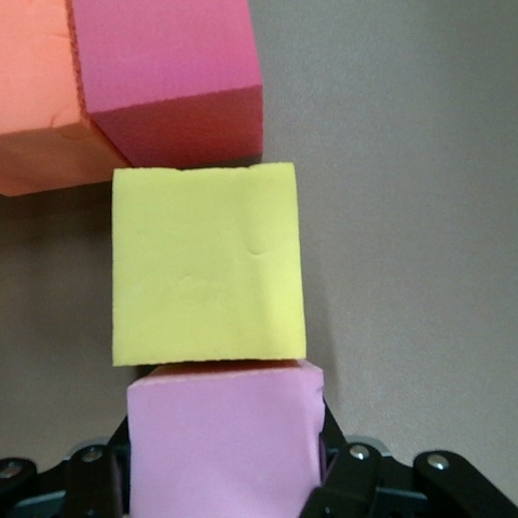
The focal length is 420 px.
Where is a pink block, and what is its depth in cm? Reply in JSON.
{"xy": [223, 433], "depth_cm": 12.0}
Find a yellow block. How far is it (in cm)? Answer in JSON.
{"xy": [205, 263], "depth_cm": 13.0}
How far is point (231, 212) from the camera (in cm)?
13.2
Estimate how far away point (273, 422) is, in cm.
12.1
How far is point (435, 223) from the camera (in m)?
0.191
